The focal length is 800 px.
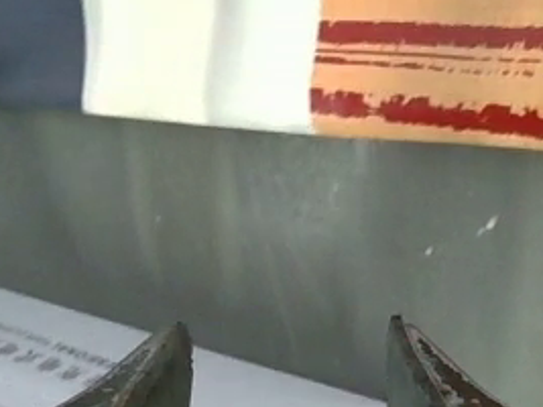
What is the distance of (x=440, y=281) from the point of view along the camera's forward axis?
20.6cm

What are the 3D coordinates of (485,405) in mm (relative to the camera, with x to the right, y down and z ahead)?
(28, 26, 101)

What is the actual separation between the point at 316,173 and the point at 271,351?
6.6cm

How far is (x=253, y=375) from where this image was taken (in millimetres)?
253

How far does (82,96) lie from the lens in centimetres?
26.1

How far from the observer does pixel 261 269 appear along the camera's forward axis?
24.6 centimetres

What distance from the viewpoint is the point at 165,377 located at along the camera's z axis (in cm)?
11.6

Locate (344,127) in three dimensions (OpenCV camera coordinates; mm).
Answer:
(18, -18, 195)

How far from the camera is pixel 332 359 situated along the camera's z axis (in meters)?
0.239

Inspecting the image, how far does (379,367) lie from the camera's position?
228mm

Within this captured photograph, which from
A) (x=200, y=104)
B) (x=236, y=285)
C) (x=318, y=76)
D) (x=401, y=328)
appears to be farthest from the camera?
(x=236, y=285)

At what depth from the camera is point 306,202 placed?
0.226 m

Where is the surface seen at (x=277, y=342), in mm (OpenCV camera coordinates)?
(2, 44, 251)

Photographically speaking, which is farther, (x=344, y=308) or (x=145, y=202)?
(x=145, y=202)

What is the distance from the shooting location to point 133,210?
27.4 cm

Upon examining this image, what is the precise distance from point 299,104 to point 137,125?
7.6 cm

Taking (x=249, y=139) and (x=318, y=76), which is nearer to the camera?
(x=318, y=76)

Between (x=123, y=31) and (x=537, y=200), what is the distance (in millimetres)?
133

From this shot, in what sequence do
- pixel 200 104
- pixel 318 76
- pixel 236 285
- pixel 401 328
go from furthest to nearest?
pixel 236 285, pixel 200 104, pixel 318 76, pixel 401 328

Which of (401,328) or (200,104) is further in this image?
(200,104)

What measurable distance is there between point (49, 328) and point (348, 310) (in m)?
0.131

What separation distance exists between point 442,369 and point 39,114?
211 millimetres

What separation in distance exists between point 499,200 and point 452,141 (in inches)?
0.85
